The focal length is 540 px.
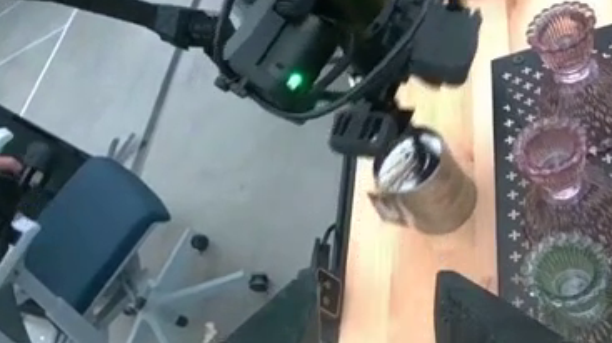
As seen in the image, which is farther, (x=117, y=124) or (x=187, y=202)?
(x=117, y=124)

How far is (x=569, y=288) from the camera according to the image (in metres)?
0.244

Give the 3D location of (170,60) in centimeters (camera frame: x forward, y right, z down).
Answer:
(313.9, -76.4, -62.7)

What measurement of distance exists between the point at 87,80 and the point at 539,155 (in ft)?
12.499

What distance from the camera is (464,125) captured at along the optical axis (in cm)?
61.2

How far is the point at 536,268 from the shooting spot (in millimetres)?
253

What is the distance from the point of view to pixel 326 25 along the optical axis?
38.8 cm

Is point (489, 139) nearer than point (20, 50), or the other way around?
point (489, 139)

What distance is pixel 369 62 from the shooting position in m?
0.427

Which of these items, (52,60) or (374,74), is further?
(52,60)

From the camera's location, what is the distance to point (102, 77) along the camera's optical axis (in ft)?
11.766

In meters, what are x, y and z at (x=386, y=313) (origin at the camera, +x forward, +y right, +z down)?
(0.543, 0.082, 0.146)

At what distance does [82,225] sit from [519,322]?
1.607 meters

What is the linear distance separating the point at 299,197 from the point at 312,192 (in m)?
0.059

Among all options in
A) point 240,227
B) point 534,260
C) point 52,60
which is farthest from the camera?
point 52,60

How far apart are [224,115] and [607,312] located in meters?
2.326

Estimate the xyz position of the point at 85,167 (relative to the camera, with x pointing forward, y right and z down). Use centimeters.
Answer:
(172.3, -69.0, -1.1)

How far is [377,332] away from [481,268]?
0.122m

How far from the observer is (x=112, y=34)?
389.5cm

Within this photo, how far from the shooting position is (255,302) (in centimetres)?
177.3

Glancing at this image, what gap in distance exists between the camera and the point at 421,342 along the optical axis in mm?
504

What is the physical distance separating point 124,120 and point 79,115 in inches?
23.44

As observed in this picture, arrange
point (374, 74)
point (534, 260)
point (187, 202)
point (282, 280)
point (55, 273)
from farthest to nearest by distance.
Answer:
1. point (187, 202)
2. point (282, 280)
3. point (55, 273)
4. point (374, 74)
5. point (534, 260)
